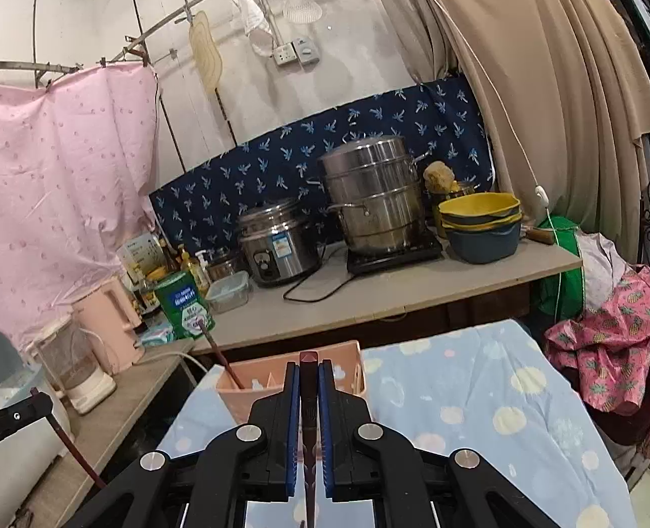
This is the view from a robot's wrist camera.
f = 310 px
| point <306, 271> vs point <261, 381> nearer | Point <261, 381> |
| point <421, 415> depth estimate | 395 millimeters |
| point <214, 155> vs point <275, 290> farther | Point <214, 155> |
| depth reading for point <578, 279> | 672 millimeters |
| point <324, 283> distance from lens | 943 millimeters |
